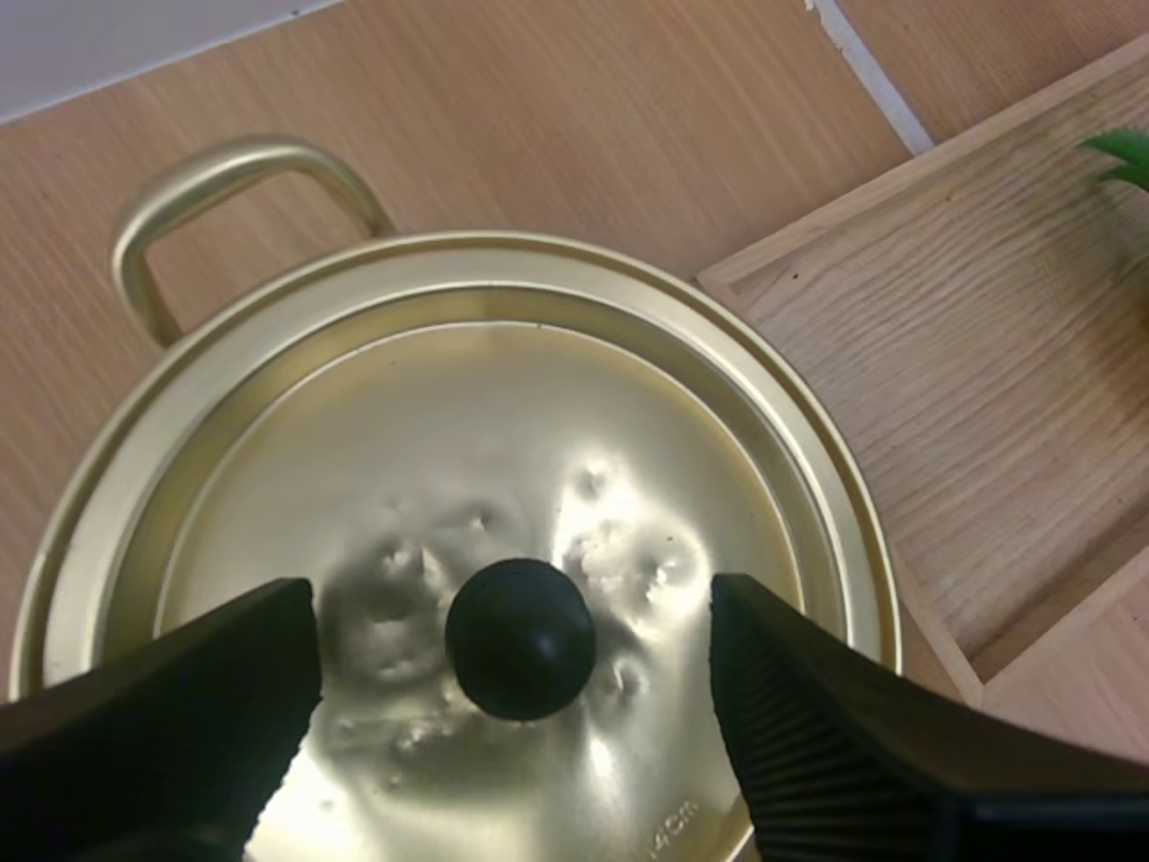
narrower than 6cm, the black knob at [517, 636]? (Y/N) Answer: Y
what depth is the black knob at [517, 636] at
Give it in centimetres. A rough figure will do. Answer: 11cm
